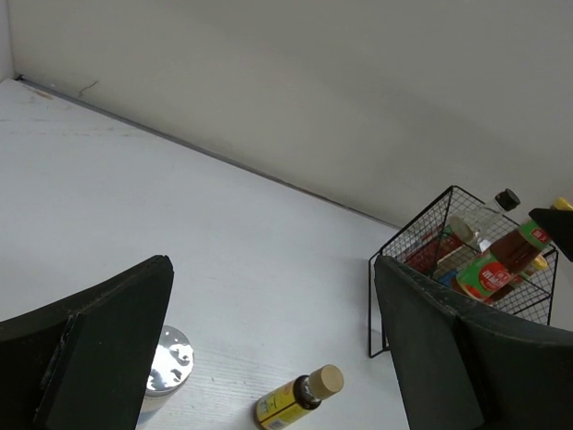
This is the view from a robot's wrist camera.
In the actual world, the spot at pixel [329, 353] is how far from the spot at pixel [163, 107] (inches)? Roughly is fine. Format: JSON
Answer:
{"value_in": 20}
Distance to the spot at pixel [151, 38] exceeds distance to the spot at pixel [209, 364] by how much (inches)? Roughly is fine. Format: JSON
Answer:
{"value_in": 5}
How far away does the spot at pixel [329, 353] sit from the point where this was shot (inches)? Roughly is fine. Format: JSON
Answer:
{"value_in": 22}
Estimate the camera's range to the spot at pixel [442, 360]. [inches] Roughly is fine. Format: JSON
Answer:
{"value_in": 3}
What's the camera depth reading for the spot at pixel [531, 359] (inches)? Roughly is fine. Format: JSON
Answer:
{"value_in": 2}
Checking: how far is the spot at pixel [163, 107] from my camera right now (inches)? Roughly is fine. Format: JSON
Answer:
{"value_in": 26}
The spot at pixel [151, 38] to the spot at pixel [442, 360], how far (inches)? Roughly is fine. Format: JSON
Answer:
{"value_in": 25}
